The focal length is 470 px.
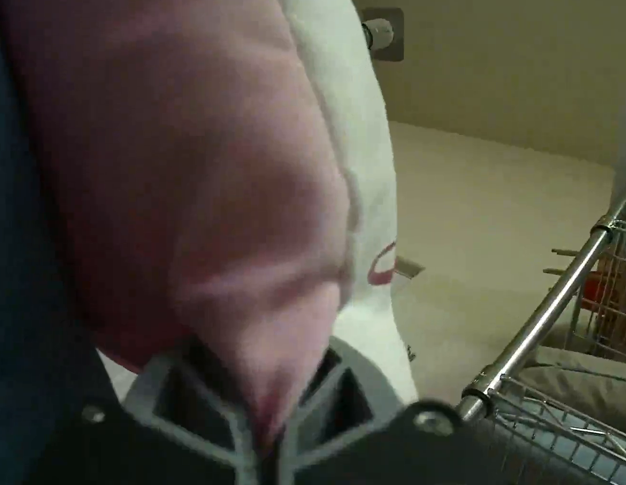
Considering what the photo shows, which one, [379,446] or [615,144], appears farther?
[615,144]

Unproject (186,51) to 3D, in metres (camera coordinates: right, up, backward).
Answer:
(-0.025, 0.038, -0.088)

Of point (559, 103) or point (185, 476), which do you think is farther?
point (559, 103)

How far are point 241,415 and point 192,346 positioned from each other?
0.065ft

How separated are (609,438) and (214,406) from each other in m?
0.469

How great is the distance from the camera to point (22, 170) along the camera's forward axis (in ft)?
0.322

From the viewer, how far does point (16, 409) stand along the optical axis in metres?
0.106

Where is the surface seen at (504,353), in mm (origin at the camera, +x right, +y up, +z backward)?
(204, -119, -506)

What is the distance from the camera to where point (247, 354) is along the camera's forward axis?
0.092 m

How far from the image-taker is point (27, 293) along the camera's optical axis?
0.349 feet

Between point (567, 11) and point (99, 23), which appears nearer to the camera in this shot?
point (99, 23)

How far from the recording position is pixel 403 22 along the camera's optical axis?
2.372 metres

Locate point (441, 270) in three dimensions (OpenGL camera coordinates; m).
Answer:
(0.405, -0.091, -1.497)

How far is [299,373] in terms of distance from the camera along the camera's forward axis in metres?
0.094

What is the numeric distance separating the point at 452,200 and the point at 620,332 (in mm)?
943

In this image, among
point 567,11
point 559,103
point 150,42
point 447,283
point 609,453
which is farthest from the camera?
point 559,103

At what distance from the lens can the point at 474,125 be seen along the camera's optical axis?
236.2cm

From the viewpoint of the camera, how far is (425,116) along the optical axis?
253.7 centimetres

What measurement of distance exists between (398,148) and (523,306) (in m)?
1.229

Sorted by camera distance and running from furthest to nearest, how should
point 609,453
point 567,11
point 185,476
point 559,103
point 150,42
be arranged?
point 559,103 > point 567,11 > point 609,453 > point 150,42 > point 185,476

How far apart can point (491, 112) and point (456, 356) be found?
150.1 cm

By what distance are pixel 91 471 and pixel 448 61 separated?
2532 mm

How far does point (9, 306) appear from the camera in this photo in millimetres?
102
